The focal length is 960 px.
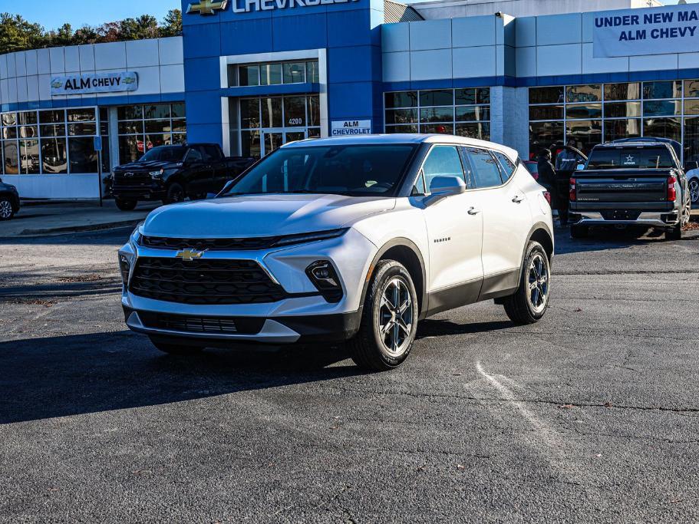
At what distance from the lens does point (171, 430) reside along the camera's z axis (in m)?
5.45

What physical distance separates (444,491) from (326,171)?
12.7 ft

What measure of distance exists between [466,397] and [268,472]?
73.5 inches

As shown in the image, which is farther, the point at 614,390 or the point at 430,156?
the point at 430,156

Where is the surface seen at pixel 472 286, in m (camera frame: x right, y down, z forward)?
(1.01, 0.20, 7.89)

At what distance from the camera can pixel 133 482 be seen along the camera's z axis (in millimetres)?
4563

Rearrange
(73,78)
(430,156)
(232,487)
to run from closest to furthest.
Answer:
1. (232,487)
2. (430,156)
3. (73,78)

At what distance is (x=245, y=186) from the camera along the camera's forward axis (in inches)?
316

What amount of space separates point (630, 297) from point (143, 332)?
5927 mm

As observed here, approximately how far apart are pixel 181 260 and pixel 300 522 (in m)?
2.94

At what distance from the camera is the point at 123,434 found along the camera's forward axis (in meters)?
5.37

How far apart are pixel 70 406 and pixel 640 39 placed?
29.8 m

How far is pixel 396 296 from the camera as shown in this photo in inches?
274

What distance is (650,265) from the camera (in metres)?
14.1

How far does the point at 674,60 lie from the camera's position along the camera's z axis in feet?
105

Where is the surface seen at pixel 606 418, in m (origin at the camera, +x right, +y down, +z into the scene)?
(1.50, 0.92, 5.62)

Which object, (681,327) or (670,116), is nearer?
(681,327)

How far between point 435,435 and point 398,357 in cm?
172

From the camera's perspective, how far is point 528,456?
16.0 ft

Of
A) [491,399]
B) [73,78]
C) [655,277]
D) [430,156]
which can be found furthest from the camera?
[73,78]

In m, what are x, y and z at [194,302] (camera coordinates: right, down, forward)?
(-1.07, 0.28, 6.62)

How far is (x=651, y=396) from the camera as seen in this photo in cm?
615
